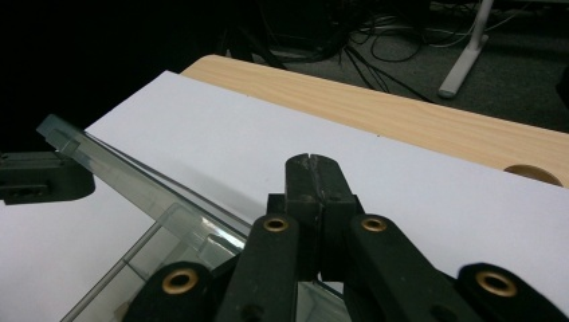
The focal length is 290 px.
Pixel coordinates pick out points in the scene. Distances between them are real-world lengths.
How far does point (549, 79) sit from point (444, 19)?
2.193 feet

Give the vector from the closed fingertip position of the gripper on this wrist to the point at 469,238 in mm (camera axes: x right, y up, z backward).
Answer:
(143, -57, -125)

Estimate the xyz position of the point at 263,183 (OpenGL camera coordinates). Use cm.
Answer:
(-2.2, -2.5, -31.6)

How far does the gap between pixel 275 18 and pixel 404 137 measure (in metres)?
1.313

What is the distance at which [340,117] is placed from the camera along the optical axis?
0.392m

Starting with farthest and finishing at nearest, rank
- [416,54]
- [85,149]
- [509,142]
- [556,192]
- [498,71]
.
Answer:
[416,54] > [498,71] > [509,142] > [556,192] > [85,149]

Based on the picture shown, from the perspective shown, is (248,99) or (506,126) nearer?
(506,126)

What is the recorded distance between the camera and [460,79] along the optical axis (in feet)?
4.106

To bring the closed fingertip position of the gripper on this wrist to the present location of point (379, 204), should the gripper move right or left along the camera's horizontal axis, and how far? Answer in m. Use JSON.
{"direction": "right", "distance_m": 0.080}

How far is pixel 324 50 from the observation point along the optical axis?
5.064ft

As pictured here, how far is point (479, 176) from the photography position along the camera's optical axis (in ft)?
0.888

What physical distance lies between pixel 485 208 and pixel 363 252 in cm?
24.6

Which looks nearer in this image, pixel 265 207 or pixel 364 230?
pixel 364 230

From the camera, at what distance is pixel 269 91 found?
1.509 ft

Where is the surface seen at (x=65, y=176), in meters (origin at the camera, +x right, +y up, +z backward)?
(-0.115, -0.008, -0.152)

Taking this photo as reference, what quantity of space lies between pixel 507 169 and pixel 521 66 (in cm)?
135.7

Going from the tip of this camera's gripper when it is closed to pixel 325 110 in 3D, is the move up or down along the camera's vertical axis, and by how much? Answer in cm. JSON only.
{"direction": "up", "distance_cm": 7.6}

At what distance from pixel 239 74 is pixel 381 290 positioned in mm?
498

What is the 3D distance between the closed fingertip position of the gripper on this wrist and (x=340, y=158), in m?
0.212

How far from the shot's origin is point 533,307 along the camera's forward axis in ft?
0.162

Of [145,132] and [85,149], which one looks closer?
[85,149]

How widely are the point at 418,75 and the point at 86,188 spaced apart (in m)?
1.489

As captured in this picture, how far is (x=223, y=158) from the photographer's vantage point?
353mm

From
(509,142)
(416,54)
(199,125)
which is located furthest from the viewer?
(416,54)

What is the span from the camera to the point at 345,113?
1.295 ft

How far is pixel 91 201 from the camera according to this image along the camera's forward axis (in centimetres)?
34.8

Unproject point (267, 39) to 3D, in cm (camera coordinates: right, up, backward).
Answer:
(-8.6, 64.0, -154.0)
